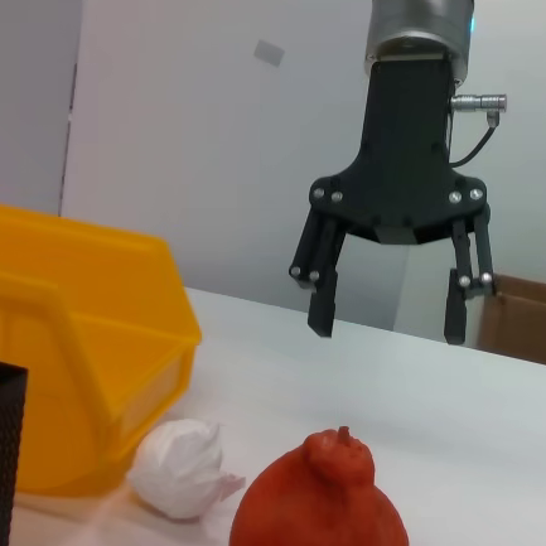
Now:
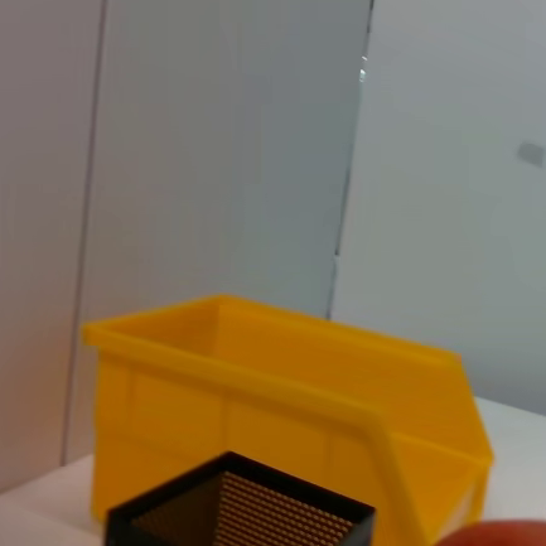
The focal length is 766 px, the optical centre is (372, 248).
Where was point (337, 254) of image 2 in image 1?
[65, 153]
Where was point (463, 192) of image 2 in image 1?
[200, 91]
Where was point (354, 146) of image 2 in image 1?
[80, 37]
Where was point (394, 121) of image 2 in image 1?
[122, 12]
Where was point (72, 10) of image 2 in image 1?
out of view
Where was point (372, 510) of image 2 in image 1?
[23, 371]
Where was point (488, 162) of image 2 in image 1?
[224, 60]
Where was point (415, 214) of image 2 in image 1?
[150, 113]
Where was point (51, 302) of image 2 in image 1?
out of view
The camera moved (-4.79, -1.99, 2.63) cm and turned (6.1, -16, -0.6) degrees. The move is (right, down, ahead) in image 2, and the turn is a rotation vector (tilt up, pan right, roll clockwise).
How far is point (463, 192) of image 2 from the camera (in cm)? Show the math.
In image 1: (200, 91)
Lens distortion: small
With the camera's turn undone = (200, 91) rotated by (-6.1, 16, 0.6) degrees = (419, 177)
Parallax in x = 419 − 463 = -44 px
Pixels from centre = 419 − 372 = 47 px
Depth = (focal length × move right − pixels from centre × move ahead) / parallax = (766 × (-4.79) − 47 × 2.63) / (-44) = (-3669.14 − 123.61) / (-44) = -3792.75 / (-44) = 86.2 cm
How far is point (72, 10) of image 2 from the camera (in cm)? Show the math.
In image 1: out of view, so can't triangulate
Estimated depth ≈ 46.3 cm
